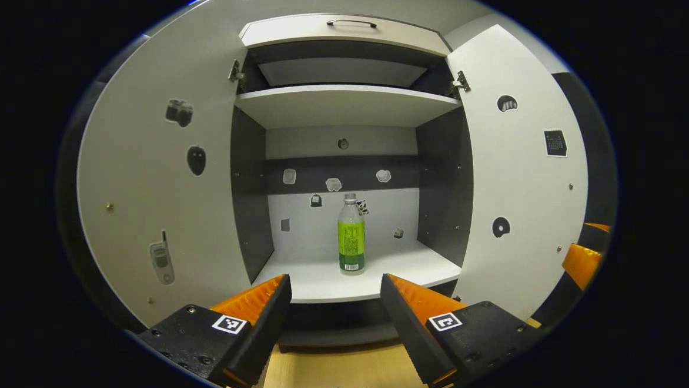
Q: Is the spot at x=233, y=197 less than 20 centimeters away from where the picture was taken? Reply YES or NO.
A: NO.
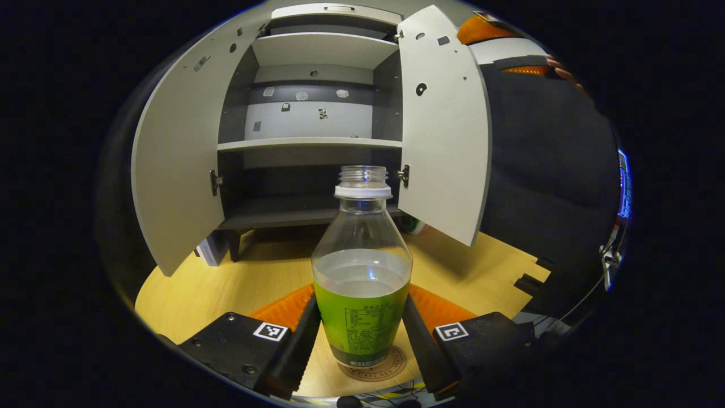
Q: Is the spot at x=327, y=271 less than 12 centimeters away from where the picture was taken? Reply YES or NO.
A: YES.
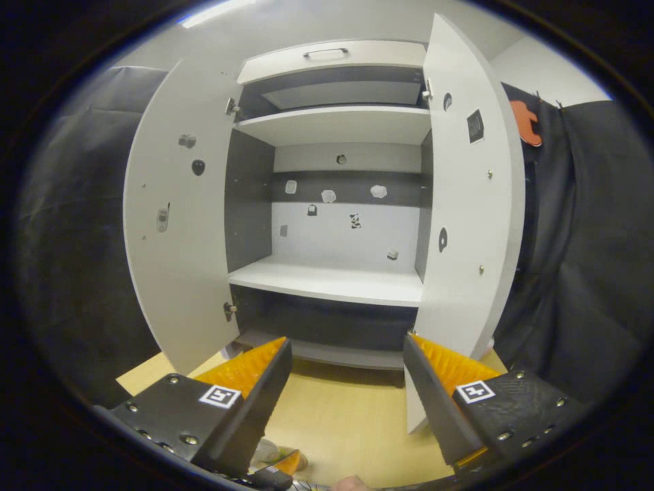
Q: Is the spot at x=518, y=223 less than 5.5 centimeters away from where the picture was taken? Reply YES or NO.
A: NO.
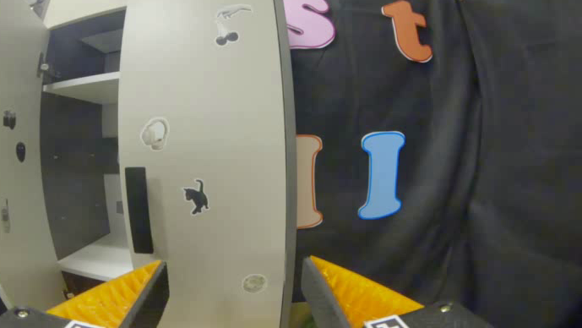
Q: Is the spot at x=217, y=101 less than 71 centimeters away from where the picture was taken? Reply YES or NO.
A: YES.
